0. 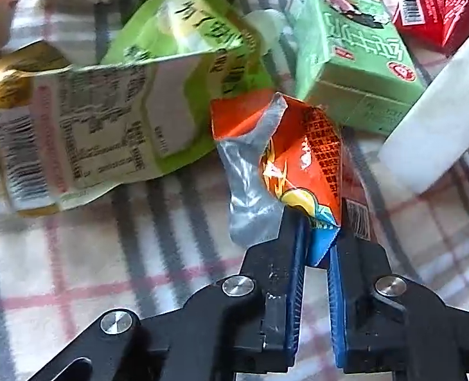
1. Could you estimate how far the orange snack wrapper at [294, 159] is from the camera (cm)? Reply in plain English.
Estimated at 10.9 centimetres.
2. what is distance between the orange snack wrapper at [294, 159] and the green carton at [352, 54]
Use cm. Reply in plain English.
Looks like 7.1 centimetres.
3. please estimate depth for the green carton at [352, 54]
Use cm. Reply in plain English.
15.2 centimetres from the camera.
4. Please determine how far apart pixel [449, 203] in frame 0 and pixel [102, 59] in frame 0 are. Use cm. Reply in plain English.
Just about 17.5 centimetres.
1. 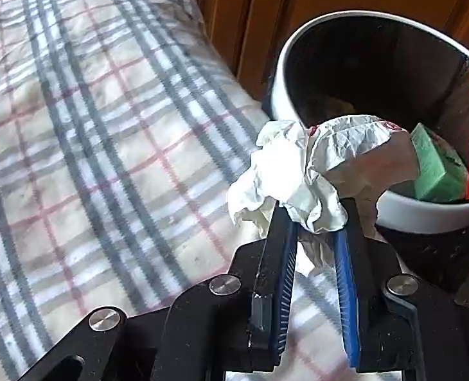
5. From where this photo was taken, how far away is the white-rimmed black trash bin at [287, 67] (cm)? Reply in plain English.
Roughly 26.4 centimetres from the viewpoint.
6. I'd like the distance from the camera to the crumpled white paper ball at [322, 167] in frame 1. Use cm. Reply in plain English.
Close to 10.6 centimetres.
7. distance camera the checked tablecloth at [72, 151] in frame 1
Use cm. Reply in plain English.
22.8 centimetres or so.
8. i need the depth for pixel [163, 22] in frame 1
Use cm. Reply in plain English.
The camera is 29.2 centimetres from pixel [163, 22] in frame 1.
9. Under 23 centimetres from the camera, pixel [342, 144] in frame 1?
yes
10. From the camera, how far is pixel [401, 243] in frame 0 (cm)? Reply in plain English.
16.0 centimetres.
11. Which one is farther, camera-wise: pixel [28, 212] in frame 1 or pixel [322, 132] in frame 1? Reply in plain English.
That's pixel [28, 212] in frame 1.
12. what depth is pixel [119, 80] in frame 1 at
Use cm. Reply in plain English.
About 25.5 centimetres from the camera.
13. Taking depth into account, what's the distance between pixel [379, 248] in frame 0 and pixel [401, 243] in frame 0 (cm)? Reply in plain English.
The distance is about 7.8 centimetres.
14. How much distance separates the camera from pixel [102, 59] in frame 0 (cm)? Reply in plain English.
It's 16.0 centimetres away.
